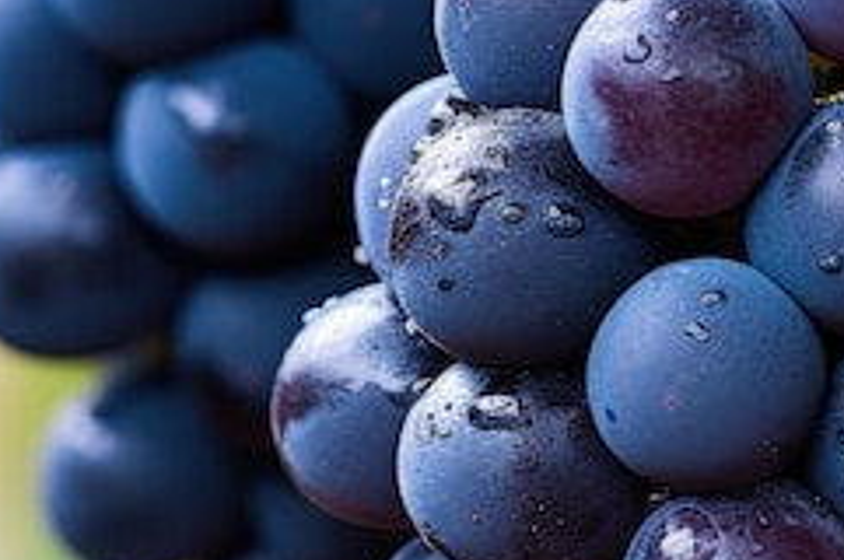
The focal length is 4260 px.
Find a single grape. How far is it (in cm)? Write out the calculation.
Location: (509, 239)
Endpoints: (425, 134), (590, 337)
Apparent span = √((590 − 425)² + (337 − 134)²) = 262 px
Actual span ≈ 1.7 cm
Depth = focal length × actual span ÷ apparent span = 4260 × 1.7 ÷ 262 = 27.6 cm
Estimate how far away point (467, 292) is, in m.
0.27
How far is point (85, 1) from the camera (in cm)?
33.7
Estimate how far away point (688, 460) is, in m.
0.27
